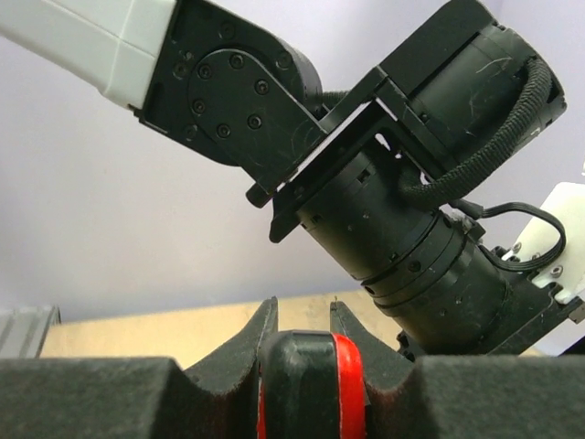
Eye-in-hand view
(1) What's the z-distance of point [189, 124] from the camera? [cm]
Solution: approx. 16.8 cm
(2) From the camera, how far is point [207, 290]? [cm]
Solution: approx. 68.4 cm
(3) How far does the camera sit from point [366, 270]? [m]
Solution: approx. 0.181 m
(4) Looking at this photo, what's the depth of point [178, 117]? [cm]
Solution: approx. 16.8 cm
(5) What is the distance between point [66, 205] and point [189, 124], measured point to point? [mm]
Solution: approx. 485 mm
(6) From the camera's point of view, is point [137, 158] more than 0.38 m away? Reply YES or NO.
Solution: YES
